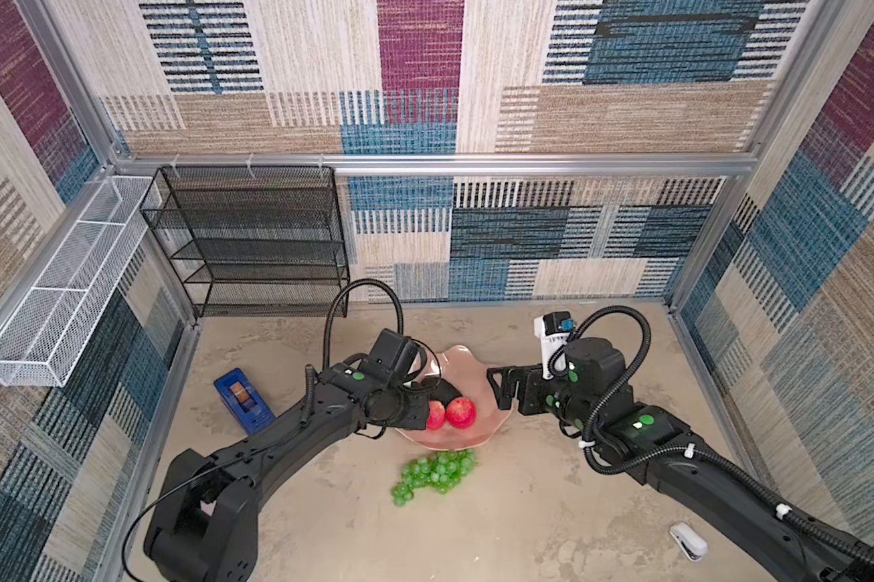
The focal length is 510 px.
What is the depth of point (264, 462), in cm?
50.3
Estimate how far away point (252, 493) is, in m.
0.46
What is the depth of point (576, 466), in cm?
96.5
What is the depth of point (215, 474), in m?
0.49
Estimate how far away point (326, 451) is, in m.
0.99
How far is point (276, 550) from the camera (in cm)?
86.9
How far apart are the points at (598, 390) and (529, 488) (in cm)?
38.9
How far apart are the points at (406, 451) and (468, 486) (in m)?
0.13
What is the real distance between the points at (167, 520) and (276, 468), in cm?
10.7
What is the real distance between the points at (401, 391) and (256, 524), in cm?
33.2
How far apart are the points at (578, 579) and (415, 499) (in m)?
0.30
